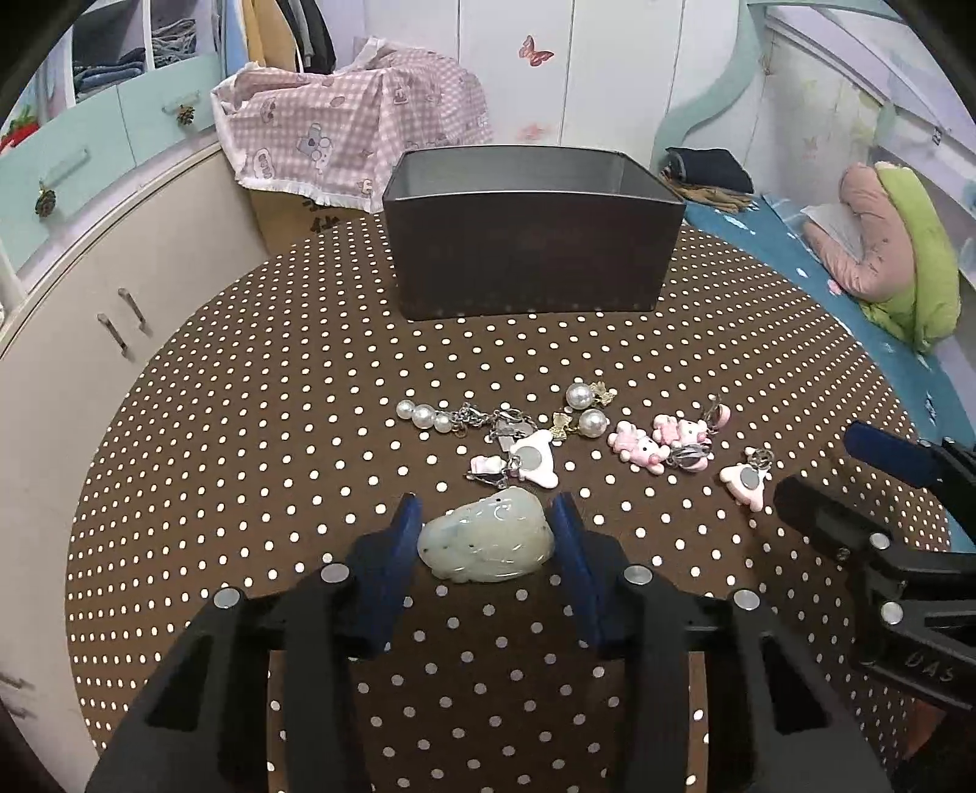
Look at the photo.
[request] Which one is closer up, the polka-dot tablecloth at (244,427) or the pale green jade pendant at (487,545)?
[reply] The pale green jade pendant.
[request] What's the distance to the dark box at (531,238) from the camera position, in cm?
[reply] About 15.9 centimeters.
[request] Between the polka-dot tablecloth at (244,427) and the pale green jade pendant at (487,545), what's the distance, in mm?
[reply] About 127 millimeters.
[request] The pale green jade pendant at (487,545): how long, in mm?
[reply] About 41 millimeters.
